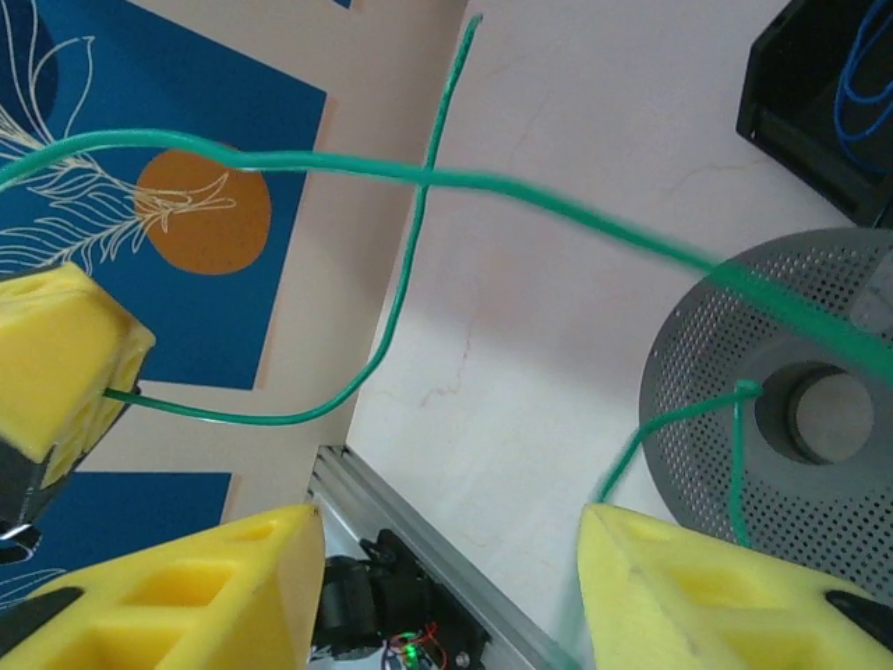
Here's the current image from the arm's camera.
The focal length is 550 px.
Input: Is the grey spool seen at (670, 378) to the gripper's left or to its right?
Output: Right.
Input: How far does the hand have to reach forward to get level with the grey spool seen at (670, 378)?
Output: Roughly 0.234 meters.
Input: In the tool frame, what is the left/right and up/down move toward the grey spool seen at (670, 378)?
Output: 0.142 meters right, 0.111 meters down.
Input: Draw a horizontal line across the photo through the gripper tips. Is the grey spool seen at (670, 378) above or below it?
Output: Above.
